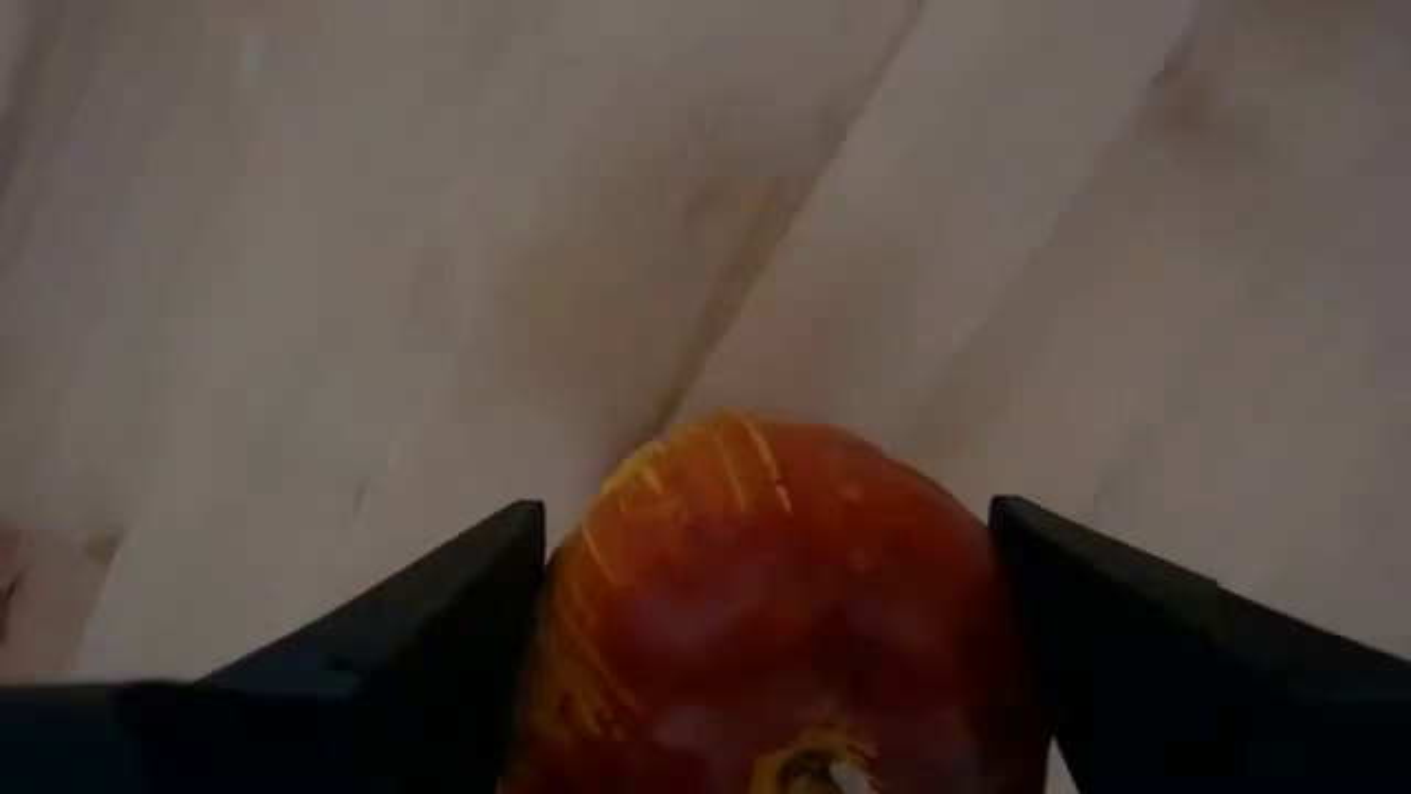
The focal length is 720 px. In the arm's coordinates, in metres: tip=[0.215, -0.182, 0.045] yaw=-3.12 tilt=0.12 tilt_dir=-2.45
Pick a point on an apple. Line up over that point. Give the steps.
Apple: at (770, 607)
Going straight down, the gripper lands at: (776, 528)
Gap right in the image ≈ -0.008 m
Gap up in the image ≈ 0.008 m, after correcting for the viewing angle (in raw pixels, the point is below the landing spot)
Image right, in the arm's axes = (cos(yaw), sin(yaw)) = (cos(-3.12), sin(-3.12)) = (-1.000, -0.022)
Image up, in the arm's axes = (-sin(yaw), cos(yaw)) = (0.022, -1.000)
Move = gap right · image right + gap up · image up = -0.008 · (-1.000, -0.022) + 0.008 · (0.022, -1.000) = (0.008, -0.008) m
Target = tip + move = (0.215, -0.182) + (0.008, -0.008) = (0.223, -0.190) m
Length of the move = √(0.008² + (-0.008)²) = 0.011 m
Lined up before the move (within 0.02 m)? 0.011 < 0.02, so yes
